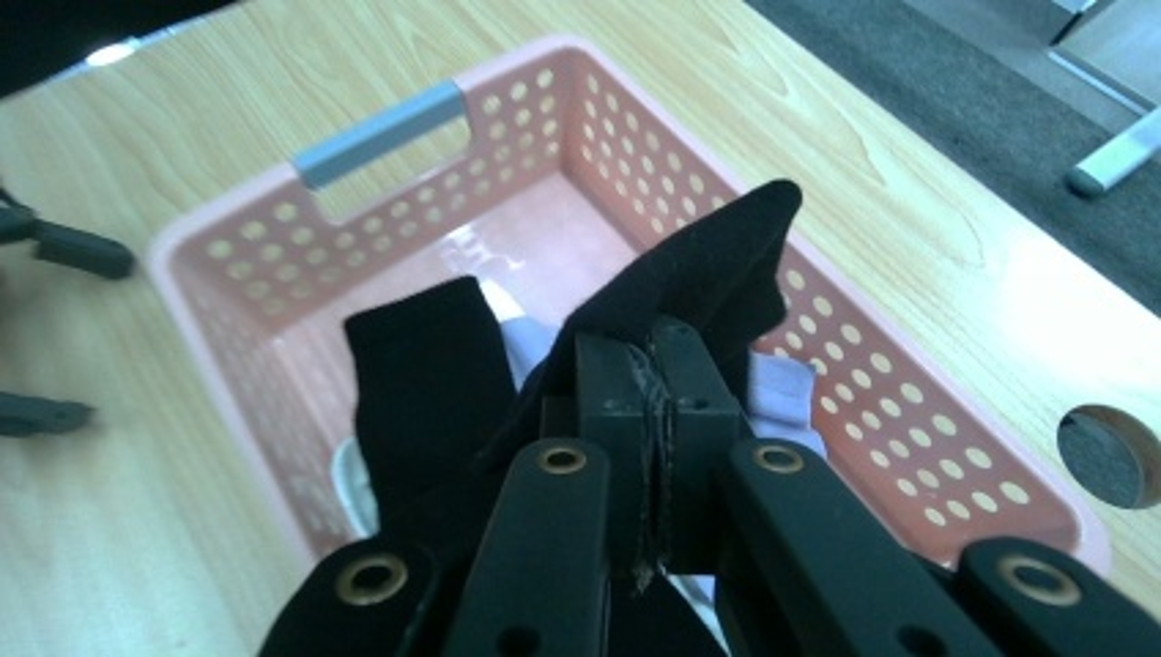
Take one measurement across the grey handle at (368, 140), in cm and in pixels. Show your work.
True span ≈ 8.0 cm
Opposite edges: (298, 176), (462, 94)
Span in pixels = sqrt((462 - 298)^2 + (176 - 94)^2) = 183 px
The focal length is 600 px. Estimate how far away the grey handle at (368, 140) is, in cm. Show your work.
Distance = focal length * true span / span in pixels = 600 * 8.0 / 183 = 26.2 cm
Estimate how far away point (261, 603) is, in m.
0.25
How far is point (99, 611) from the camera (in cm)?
25.0
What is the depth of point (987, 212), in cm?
33.6
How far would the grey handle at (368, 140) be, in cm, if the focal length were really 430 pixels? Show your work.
Distance = focal length * true span / span in pixels = 430 * 8.0 / 183 = 18.8 cm
